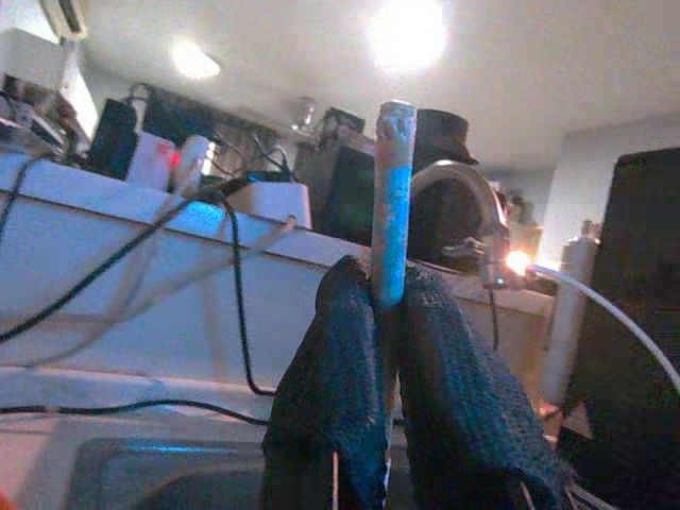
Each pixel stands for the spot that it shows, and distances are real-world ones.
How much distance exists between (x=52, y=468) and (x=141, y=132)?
13.35 inches

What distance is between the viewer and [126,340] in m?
0.450

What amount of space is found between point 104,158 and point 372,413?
49.9 centimetres

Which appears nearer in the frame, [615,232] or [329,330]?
[329,330]

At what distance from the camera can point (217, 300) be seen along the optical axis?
479 millimetres

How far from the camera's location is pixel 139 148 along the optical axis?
0.480 meters

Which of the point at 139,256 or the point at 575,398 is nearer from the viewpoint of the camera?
the point at 139,256

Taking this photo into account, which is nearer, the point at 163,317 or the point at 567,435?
the point at 163,317

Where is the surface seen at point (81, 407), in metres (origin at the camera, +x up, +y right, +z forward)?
(-0.151, -0.259, 0.426)

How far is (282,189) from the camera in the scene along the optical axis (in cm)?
46.9

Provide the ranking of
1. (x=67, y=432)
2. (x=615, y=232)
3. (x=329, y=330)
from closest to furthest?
(x=329, y=330) → (x=67, y=432) → (x=615, y=232)

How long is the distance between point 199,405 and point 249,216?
0.216m

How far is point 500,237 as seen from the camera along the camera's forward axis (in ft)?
1.180

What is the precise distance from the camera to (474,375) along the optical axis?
0.064 meters

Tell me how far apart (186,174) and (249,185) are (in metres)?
0.067

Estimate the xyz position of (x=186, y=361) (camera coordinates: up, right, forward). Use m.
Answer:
(-0.119, -0.174, 0.481)

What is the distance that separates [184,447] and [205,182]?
27.3cm

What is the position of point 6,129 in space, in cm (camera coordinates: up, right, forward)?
(10.2, -26.9, 34.3)

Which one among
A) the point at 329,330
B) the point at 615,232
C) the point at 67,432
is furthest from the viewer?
the point at 615,232

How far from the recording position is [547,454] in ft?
0.188

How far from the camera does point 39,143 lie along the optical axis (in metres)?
0.382

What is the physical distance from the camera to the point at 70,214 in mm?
403

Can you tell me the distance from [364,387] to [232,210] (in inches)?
16.11
